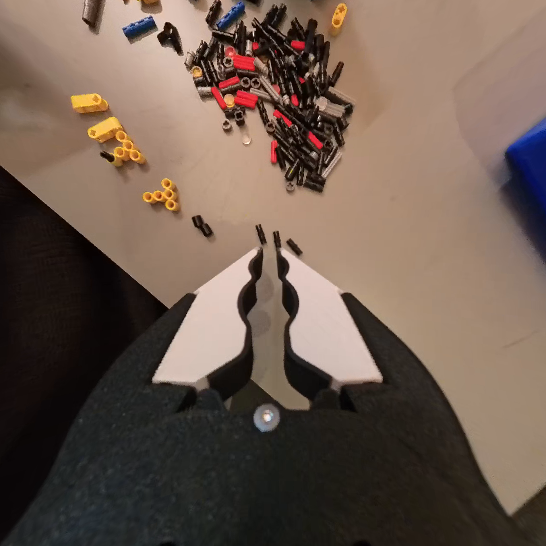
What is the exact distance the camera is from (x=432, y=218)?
7.56 inches

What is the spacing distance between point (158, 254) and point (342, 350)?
0.170 m

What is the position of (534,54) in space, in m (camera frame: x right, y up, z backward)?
(0.203, 0.170, -0.178)

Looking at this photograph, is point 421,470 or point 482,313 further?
point 482,313

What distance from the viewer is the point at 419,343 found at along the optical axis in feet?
0.669

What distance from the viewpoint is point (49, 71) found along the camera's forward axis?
0.171m

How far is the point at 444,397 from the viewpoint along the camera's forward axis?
0.060 metres

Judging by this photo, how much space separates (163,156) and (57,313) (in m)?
0.149

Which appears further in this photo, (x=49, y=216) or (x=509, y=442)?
(x=509, y=442)

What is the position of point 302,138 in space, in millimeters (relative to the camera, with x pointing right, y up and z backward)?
(23, 103, -175)

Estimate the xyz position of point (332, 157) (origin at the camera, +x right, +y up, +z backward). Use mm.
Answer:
(46, 91, -179)

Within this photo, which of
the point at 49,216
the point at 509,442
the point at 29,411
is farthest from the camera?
the point at 509,442

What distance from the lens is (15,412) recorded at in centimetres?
15.7

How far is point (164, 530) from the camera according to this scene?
0.038 metres

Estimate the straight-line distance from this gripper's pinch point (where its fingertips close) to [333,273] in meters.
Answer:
0.068

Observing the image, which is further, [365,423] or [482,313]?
[482,313]

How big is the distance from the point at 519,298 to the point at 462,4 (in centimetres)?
23.9

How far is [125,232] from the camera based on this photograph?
0.187 m

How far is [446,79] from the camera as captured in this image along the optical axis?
179 millimetres

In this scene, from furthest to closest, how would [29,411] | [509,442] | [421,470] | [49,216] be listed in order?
[509,442] → [49,216] → [29,411] → [421,470]

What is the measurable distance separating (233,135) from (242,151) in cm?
1.4

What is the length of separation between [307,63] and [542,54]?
18.5 cm

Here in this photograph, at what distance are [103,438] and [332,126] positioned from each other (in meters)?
0.213

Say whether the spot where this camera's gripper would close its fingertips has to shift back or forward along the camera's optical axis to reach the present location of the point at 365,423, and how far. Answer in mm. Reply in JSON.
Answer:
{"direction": "back", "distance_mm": 101}

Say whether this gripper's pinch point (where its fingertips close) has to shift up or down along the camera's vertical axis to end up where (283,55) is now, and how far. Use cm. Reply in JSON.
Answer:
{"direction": "up", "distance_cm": 14.7}

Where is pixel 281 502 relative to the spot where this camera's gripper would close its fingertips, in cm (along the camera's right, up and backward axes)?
(0.2, -5.5, 11.2)

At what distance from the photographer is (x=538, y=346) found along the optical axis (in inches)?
8.13
